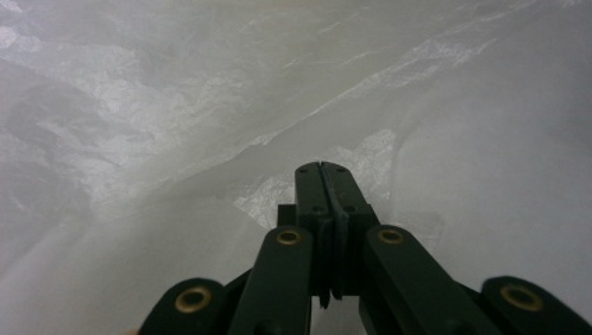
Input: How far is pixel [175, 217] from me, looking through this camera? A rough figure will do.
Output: Estimated at 12 centimetres.
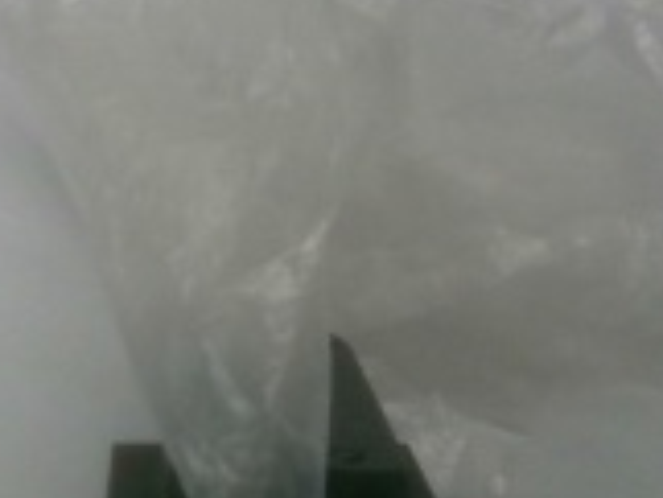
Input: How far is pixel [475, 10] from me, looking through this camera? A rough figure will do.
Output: Estimated at 14 centimetres.
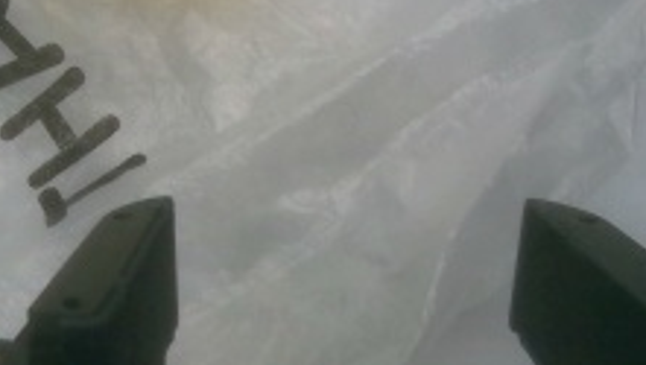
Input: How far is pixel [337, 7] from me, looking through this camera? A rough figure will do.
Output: Estimated at 19 centimetres.
